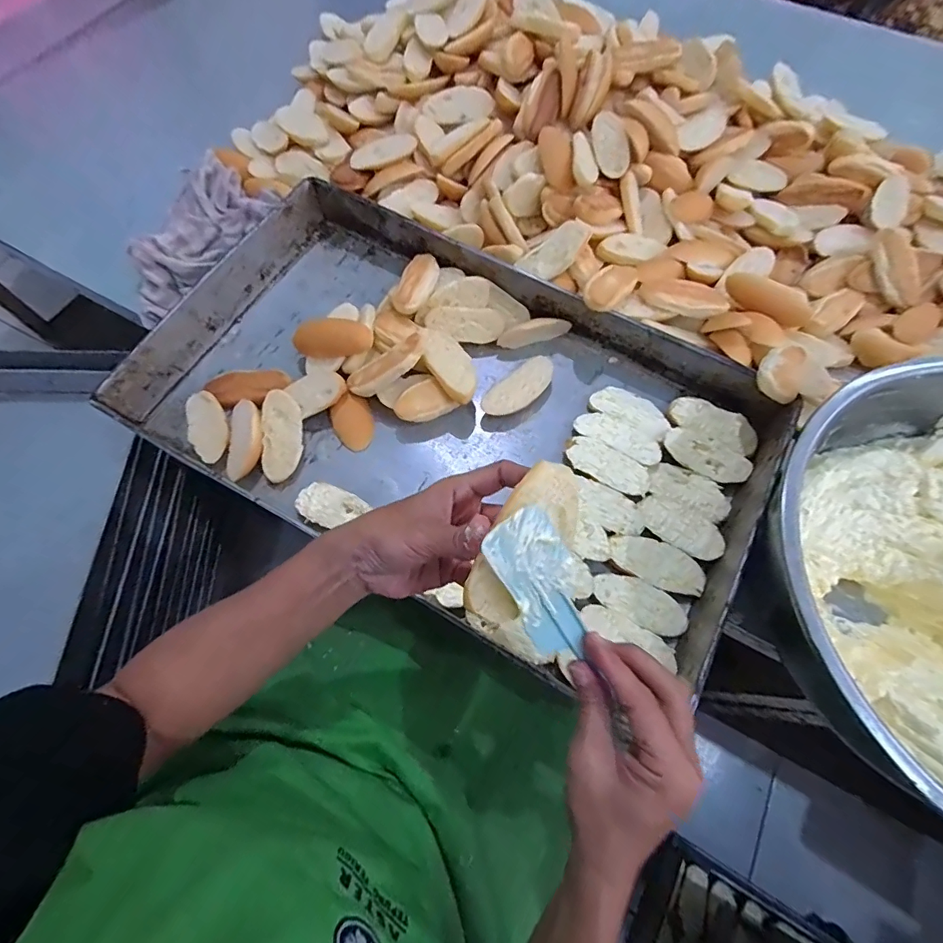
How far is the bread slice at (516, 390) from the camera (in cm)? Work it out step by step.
Edge pixels: (485, 414), (552, 363)
Physical size ≈ 9.4 cm
Size in the image = sqrt((552 - 485)^2 + (414 - 363)^2) = 84 px
Focal length ≈ 460 px
Depth = focal length * physical size / size in the image = 460 * 9.4 / 84 = 51.5 cm
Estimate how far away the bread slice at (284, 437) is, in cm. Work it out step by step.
Edge pixels: (281, 389), (281, 483)
Physical size ≈ 9.9 cm
Size in the image = 483 - 389 = 94 px
Depth = focal length * physical size / size in the image = 460 * 9.9 / 94 = 48.4 cm
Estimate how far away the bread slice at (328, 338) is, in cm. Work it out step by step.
Edge pixels: (292, 338), (373, 338)
Physical size ≈ 8.9 cm
Size in the image = 373 - 292 = 81 px
Depth = focal length * physical size / size in the image = 460 * 8.9 / 81 = 50.5 cm
